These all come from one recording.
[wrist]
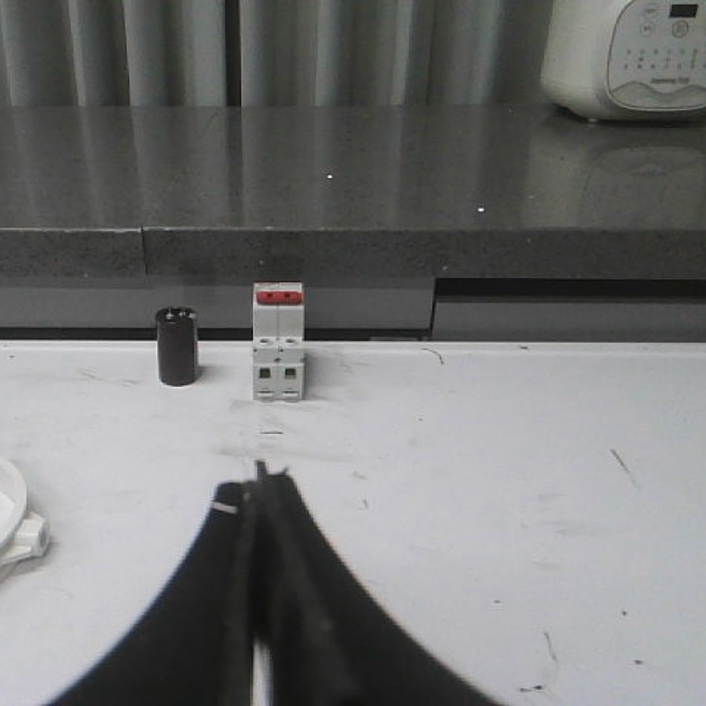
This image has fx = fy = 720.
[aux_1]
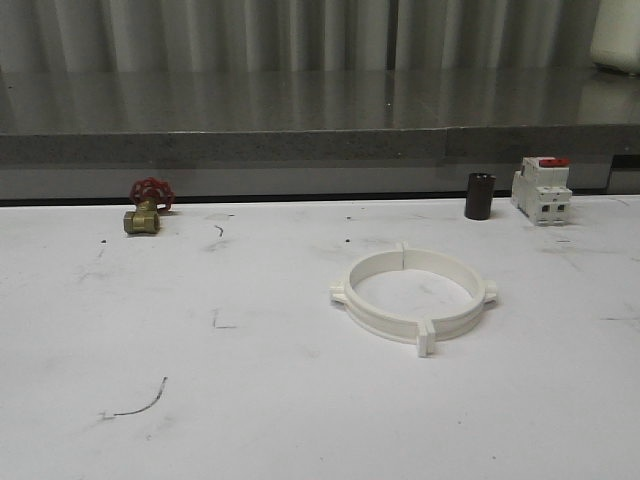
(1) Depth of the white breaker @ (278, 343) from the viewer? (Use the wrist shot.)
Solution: 0.489 metres
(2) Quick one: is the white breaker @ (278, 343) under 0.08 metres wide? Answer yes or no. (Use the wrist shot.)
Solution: yes
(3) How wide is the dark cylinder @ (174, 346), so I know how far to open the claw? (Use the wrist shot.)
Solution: 0.028 metres
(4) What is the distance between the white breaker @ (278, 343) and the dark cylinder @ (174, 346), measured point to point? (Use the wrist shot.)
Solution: 0.076 metres
